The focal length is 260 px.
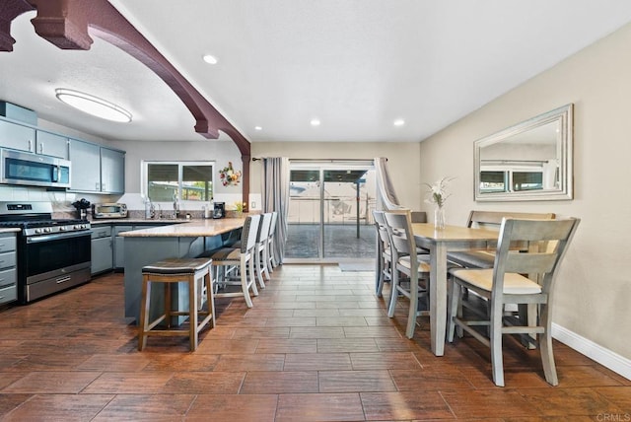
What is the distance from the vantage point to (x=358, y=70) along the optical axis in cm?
225

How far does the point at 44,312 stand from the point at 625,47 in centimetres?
525

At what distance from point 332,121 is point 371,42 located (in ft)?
5.65

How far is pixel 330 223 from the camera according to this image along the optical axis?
528cm

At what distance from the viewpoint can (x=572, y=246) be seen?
2008 millimetres

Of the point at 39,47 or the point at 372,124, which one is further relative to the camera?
the point at 372,124

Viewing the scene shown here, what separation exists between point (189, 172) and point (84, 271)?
86.3 inches

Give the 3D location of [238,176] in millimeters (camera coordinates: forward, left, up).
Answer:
(4680, 1407, 618)

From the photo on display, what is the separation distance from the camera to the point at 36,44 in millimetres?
1998

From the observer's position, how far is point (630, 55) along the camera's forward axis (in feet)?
5.41

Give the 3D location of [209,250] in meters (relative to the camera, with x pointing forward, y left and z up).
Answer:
(2.98, 1.23, -0.46)

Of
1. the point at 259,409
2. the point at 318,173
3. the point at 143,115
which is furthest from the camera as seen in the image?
the point at 318,173

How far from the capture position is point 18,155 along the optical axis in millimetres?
3043

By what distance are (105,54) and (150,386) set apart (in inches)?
99.2

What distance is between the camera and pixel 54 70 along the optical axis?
2.37 metres

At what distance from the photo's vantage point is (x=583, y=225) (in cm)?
192

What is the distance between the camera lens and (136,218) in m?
4.61

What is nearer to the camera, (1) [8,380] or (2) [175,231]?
(1) [8,380]

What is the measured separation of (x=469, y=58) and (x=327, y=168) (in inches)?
117

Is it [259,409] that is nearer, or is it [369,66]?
[259,409]

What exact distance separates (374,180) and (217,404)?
13.4 feet

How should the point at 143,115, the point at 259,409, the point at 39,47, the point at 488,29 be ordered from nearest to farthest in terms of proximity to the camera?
the point at 259,409
the point at 488,29
the point at 39,47
the point at 143,115

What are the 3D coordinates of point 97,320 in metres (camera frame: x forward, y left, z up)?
(2.38, 2.02, -1.02)
